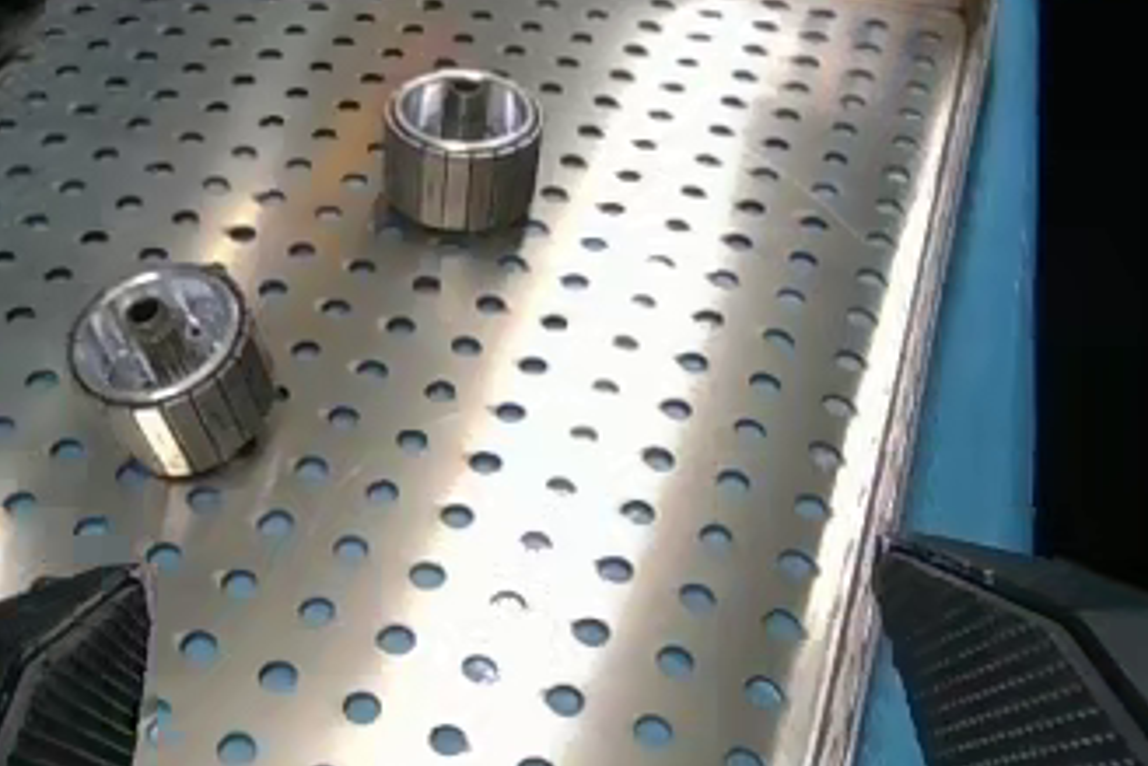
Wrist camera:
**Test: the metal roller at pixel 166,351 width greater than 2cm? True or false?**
true

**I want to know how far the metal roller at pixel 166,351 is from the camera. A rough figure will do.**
about 25cm

